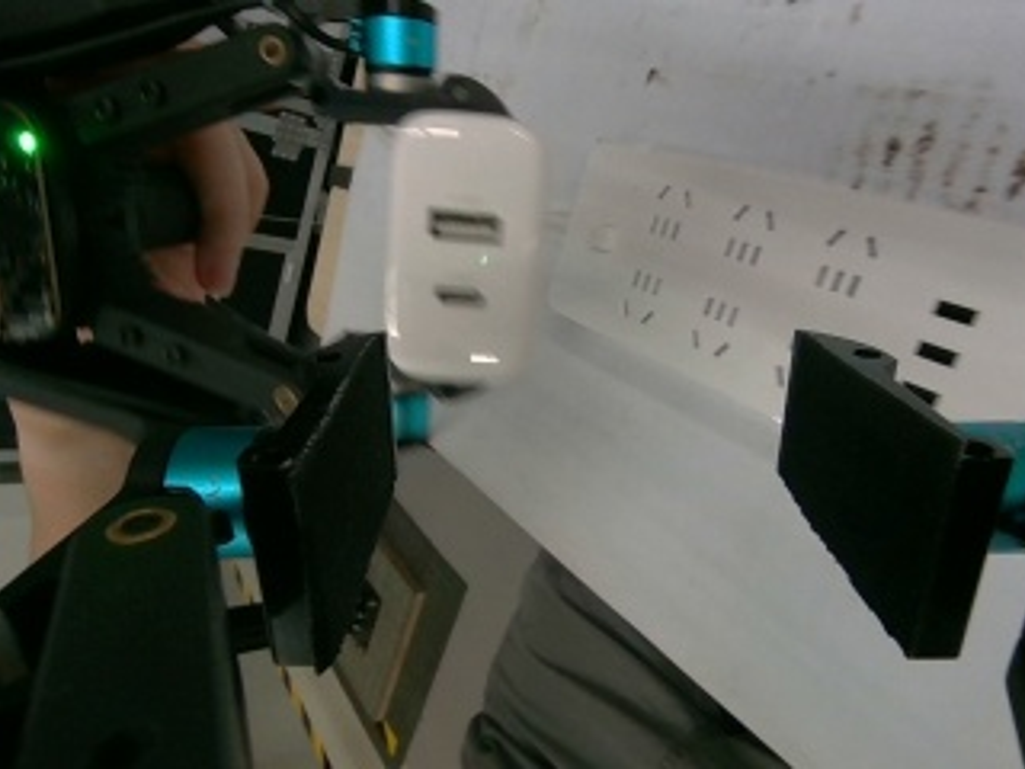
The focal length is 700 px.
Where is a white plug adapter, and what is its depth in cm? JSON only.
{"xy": [469, 350], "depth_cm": 14.9}
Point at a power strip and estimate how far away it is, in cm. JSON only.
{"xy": [722, 254], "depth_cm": 28.3}
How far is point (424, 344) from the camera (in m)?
0.147
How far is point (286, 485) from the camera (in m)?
0.067
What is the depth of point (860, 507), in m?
0.087
